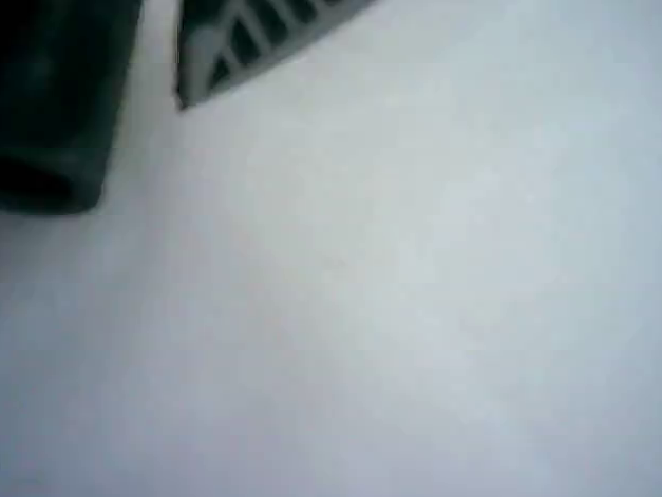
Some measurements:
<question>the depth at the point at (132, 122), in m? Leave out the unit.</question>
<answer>0.148</answer>
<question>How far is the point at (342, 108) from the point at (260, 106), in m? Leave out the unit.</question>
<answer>0.025</answer>
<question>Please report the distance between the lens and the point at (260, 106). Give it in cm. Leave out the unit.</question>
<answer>14.7</answer>
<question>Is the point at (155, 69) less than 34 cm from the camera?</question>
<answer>yes</answer>
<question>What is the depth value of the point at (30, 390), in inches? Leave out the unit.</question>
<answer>7.1</answer>
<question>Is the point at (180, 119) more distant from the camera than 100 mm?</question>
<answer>yes</answer>
